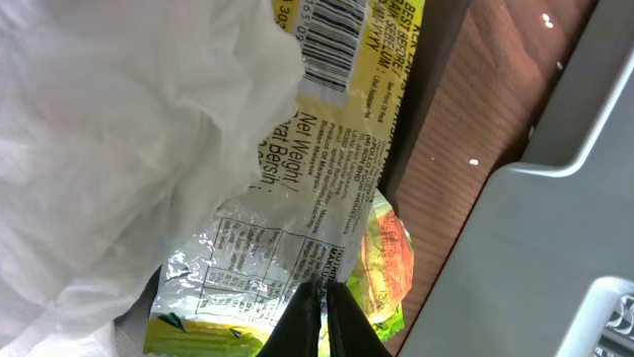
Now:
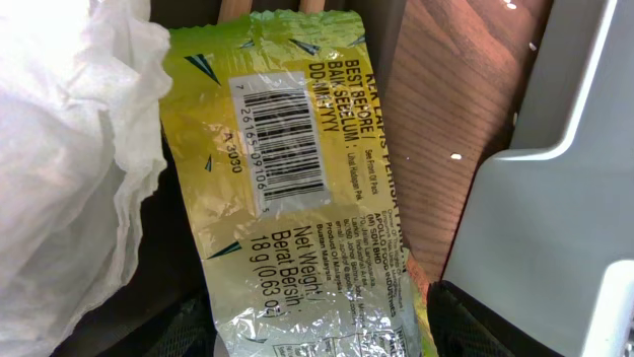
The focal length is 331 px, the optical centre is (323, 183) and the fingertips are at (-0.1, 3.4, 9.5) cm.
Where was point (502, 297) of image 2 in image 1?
[494, 293]
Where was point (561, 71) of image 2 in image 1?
[582, 95]
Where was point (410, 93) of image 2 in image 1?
[445, 99]
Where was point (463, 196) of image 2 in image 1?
[472, 198]
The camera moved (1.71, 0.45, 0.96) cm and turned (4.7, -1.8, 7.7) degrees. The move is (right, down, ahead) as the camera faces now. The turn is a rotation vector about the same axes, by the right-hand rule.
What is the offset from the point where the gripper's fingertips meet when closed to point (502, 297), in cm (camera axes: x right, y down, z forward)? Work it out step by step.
Same point in image 1: (494, 293)
Lens distortion: small
With the camera's turn undone = (494, 293) rotated by (-4.7, 1.8, -7.7) degrees = (528, 300)
Disparity in x = 528 − 502 = 26 px
Pixels from centre = 528 − 323 = 205 px
Depth = (focal length × move right − pixels from centre × move ahead) ÷ disparity = (331 × 1.71 − 205 × 0.96) ÷ 26 = (566.01 − 196.8) ÷ 26 = 369.21 ÷ 26 = 14.2 cm
Right of the camera ≈ 7.8 cm
Down from the camera ≈ 5.0 cm
From the fingertips = (right, down, depth) − fingertips = (7.8, 5.0, 14.2) − (-0.1, 3.4, 9.5) = (7.9, 1.6, 4.7) cm
Between the fingers? no
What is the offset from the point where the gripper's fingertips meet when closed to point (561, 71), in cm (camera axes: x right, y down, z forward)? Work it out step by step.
Same point in image 1: (582, 95)
Lens distortion: small
With the camera's turn undone = (582, 95) rotated by (-4.7, 1.8, -7.7) degrees = (581, 87)
Disparity in x = 581 − 561 = 20 px
Pixels from centre = 581 − 323 = 258 px
Depth = (focal length × move right − pixels from centre × move ahead) ÷ disparity = (331 × 1.71 − 258 × 0.96) ÷ 20 = (566.01 − 247.68) ÷ 20 = 318.33 ÷ 20 = 15.9 cm
Right of the camera ≈ 11.6 cm
Down from the camera ≈ -5.5 cm
From the fingertips = (right, down, depth) − fingertips = (11.6, -5.5, 15.9) − (-0.1, 3.4, 9.5) = (11.7, -8.9, 6.4) cm
Between the fingers? no
